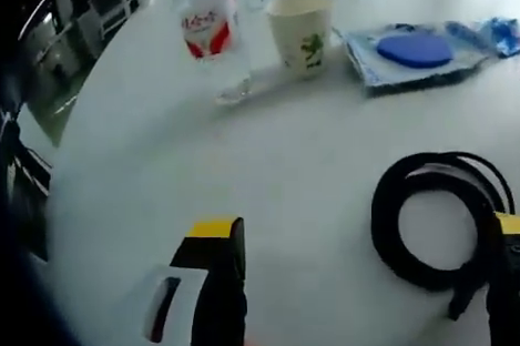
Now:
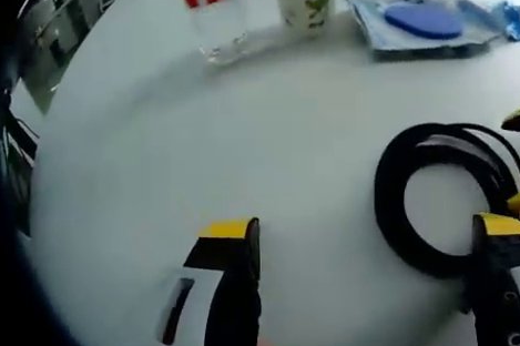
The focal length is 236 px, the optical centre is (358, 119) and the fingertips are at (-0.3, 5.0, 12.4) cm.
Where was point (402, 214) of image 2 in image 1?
[397, 237]
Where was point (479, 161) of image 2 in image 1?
[470, 186]
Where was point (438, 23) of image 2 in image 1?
[428, 51]
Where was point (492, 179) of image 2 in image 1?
[482, 203]
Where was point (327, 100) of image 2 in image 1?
[327, 138]
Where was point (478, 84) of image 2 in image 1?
[469, 109]
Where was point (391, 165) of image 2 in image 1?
[387, 193]
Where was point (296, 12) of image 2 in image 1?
[294, 56]
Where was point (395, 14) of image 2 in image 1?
[386, 47]
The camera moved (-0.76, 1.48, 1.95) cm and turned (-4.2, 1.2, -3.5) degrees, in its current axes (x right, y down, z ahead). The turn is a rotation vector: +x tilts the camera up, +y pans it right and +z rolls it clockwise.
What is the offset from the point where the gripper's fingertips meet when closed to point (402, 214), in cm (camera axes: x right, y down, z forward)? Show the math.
Same point in image 1: (397, 237)
Lens distortion: significant, but it mostly cancels in the depth
With the camera's turn undone = (397, 237) rotated by (4.2, -1.2, 3.5) degrees = (384, 218)
Shift in x = 384 - 402 = -18 px
Pixels from centre = 384 - 358 = 26 px
Depth = (focal length * move right - pixels from centre * move ahead) / shift = (236 * (-0.76) - 26 * 1.95) / (-18) = (-179.36 - 50.7) / (-18) = -230.06 / (-18) = 12.8 cm
Right of the camera: about 2.6 cm
Down from the camera: about 5.5 cm
Offset = (right, down, depth) - fingertips = (2.6, 5.5, 12.8) - (-0.3, 5.0, 12.4) = (2.9, 0.5, 0.4) cm
Between the fingers? maybe
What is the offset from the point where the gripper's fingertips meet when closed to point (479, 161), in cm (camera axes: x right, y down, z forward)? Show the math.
Same point in image 1: (470, 186)
Lens distortion: too large to triangulate
Estimated depth: about 15.4 cm
Right of the camera: about 8.8 cm
Down from the camera: about 3.0 cm
Offset = (right, down, depth) - fingertips = (8.8, 3.0, 15.4) - (-0.3, 5.0, 12.4) = (9.1, -2.0, 3.0) cm
Between the fingers? no
